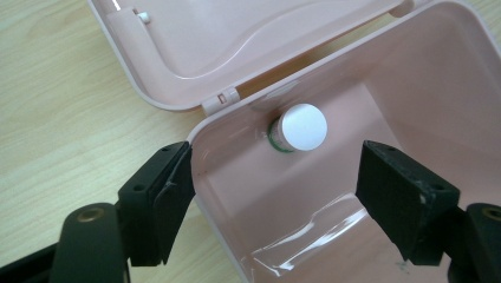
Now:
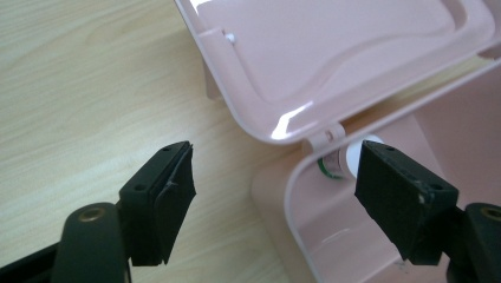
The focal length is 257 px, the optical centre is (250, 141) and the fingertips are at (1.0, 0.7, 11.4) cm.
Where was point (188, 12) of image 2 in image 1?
out of view
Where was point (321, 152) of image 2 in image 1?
[216, 114]
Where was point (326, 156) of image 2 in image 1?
[272, 130]
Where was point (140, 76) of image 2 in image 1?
[86, 65]
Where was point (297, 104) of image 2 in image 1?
[211, 74]
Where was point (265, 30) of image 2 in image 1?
[180, 6]
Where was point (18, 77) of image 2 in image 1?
out of view
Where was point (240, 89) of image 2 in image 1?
[151, 64]
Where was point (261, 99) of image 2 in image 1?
[174, 73]
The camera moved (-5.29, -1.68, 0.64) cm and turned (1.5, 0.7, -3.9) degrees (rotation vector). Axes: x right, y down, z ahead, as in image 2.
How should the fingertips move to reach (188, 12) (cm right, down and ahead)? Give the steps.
In image 1: out of view, so can't triangulate
Depth ≈ 15.6 cm
Right of the camera = (x - centre x) * depth / focal length = (188 - 250) * 15.6 / 257 = -3.8 cm
Down from the camera = (y - centre y) * depth / focal length = (12 - 141) * 15.6 / 257 = -7.8 cm
From the fingertips = (right, down, depth) - fingertips = (-3.8, -7.8, 15.6) - (1.0, 0.7, 11.4) = (-4.8, -8.5, 4.2) cm
Between the fingers? no
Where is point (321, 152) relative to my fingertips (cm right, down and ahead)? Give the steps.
In image 1: (216, 114)
Lens distortion: small
Corrected for the turn = (216, 114) rotated by (-1.5, -0.7, 3.9) degrees = (215, 118)
Disparity in x = 215 - 321 = -106 px
Pixels from centre = 215 - 250 = -35 px
Depth = (focal length * move right - pixels from centre * move ahead) / disparity = (257 * (-5.29) - (-35) * 0.64) / (-106) = (-1359.53 - (-22.4)) / (-106) = -1337.13 / (-106) = 12.6 cm
Right of the camera = (x - centre x) * depth / focal length = (321 - 250) * 12.6 / 257 = 3.5 cm
Down from the camera = (y - centre y) * depth / focal length = (152 - 141) * 12.6 / 257 = 0.5 cm
From the fingertips = (right, down, depth) - fingertips = (3.5, 0.5, 12.6) - (1.0, 0.7, 11.4) = (2.5, -0.2, 1.2) cm
Between the fingers? maybe
